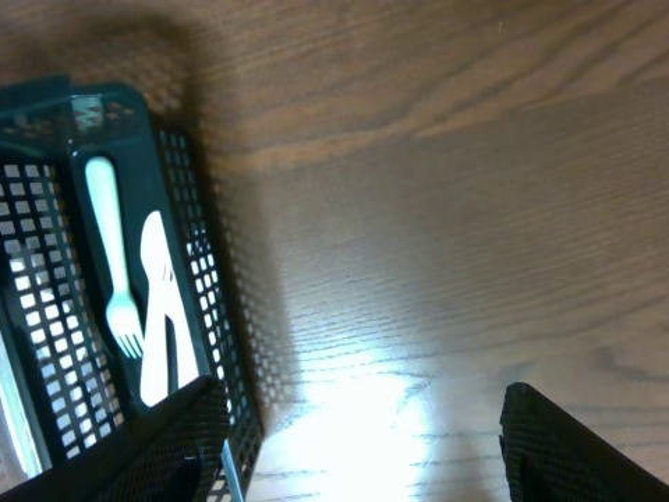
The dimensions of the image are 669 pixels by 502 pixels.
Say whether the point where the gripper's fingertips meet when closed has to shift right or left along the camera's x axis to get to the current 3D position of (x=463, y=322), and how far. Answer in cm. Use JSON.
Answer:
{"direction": "right", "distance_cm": 9.2}

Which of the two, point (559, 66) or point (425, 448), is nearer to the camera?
point (559, 66)

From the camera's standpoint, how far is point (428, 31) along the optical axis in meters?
0.307

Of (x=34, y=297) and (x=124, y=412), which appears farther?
(x=124, y=412)

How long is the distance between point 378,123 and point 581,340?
21.9cm

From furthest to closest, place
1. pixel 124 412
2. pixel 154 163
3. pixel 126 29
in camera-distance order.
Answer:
pixel 124 412 > pixel 126 29 > pixel 154 163

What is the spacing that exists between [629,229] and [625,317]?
6.5 cm

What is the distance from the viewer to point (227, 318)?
1.127ft

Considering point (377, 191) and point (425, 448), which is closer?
point (377, 191)

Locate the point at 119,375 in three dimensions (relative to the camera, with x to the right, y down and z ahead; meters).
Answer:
(-0.172, 0.100, 0.372)

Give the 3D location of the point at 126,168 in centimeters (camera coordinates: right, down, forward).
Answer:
(-15.7, -6.3, 35.0)

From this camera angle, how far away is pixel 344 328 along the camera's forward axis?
13.78 inches

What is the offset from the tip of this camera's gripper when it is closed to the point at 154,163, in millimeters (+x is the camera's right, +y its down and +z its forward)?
(-110, -85, 173)

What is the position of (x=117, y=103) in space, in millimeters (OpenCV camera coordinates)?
(-126, -86, 271)

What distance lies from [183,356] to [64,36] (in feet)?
0.841

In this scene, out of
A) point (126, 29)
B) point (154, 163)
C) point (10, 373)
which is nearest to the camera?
point (154, 163)

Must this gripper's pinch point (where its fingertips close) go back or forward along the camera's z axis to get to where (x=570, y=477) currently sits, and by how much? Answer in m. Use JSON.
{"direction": "back", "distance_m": 0.031}

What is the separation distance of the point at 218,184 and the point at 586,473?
12.70 inches

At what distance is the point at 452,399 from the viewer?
1.136 feet

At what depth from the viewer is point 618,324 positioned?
0.318 metres

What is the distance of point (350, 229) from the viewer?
13.28 inches

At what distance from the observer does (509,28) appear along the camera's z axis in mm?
299

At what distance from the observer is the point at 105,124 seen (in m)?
0.309

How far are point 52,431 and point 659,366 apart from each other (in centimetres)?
42.6

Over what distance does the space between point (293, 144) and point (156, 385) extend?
0.713 ft

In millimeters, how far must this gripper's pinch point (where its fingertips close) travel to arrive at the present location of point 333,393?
277

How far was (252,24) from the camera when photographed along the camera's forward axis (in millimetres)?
325
